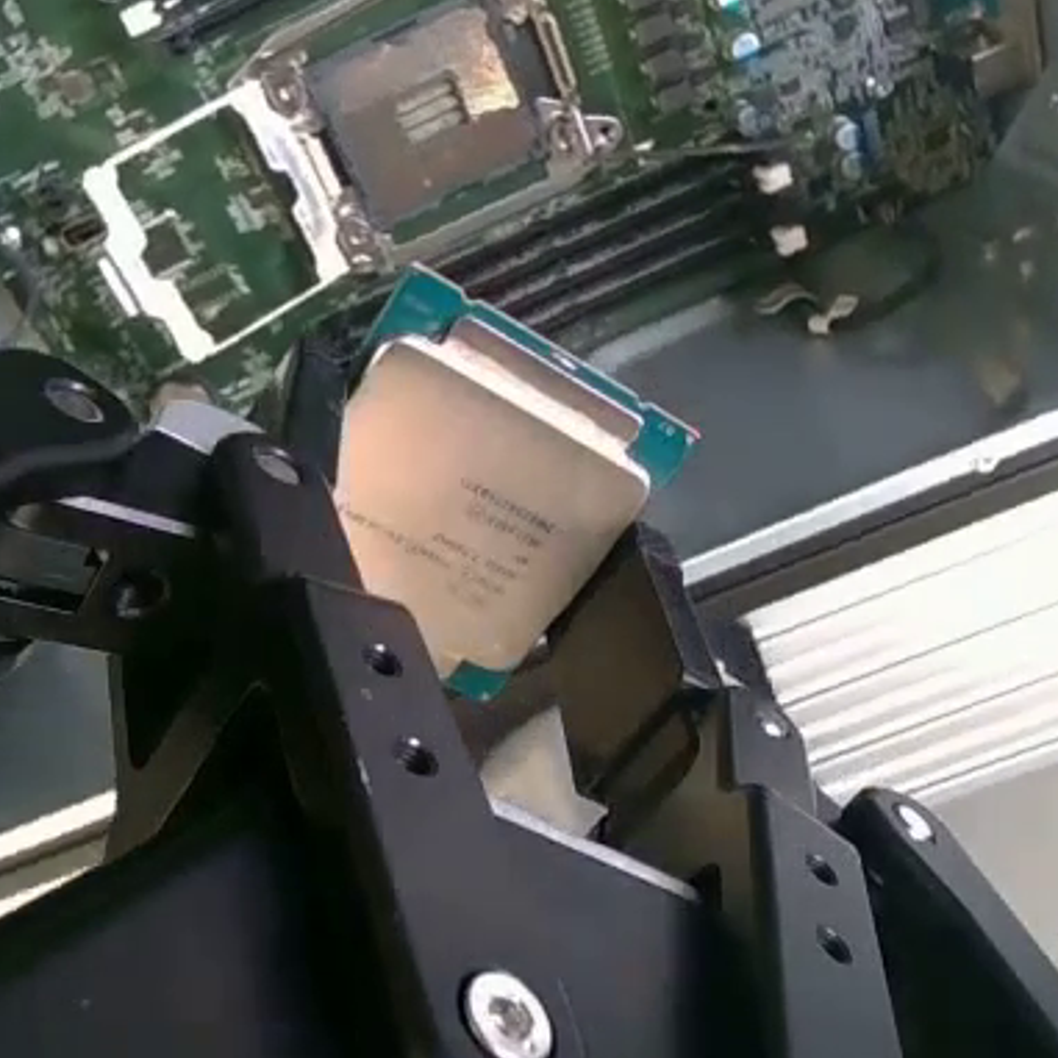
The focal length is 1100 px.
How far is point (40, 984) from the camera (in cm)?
6.1
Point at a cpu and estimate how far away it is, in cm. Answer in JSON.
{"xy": [484, 498], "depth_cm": 14.3}
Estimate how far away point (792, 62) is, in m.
0.328
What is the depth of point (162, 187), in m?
0.334
